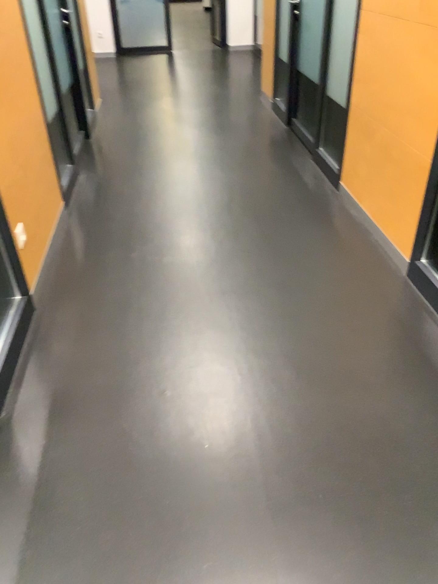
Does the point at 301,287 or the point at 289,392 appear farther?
the point at 301,287

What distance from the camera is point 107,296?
235 cm

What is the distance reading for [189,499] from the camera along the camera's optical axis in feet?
4.74

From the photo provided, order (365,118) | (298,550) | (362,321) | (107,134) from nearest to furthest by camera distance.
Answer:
(298,550) → (362,321) → (365,118) → (107,134)

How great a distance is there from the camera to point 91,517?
1.42 m

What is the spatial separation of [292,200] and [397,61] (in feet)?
3.47

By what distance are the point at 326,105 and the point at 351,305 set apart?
80.7 inches

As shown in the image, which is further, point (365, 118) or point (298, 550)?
point (365, 118)

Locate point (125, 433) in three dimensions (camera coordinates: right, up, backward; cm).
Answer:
(-32, -51, -166)

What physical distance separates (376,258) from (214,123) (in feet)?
8.76

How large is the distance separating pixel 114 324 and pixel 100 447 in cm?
67

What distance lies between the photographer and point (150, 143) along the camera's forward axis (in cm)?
410

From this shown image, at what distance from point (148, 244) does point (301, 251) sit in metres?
0.86

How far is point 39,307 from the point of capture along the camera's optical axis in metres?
2.28

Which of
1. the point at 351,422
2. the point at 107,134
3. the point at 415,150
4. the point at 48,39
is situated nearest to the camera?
the point at 351,422

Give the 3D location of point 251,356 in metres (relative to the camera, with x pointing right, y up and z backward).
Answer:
(0.13, -0.29, -1.97)

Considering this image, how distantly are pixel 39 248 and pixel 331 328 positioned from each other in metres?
1.49

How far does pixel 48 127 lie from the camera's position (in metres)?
2.60

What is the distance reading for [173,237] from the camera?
2.82 metres

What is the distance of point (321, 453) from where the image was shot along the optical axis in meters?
1.56

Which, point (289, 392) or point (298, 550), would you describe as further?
point (289, 392)

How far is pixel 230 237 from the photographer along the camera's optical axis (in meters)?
2.82

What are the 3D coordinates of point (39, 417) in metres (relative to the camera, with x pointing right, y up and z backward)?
(-0.64, -0.47, -1.73)
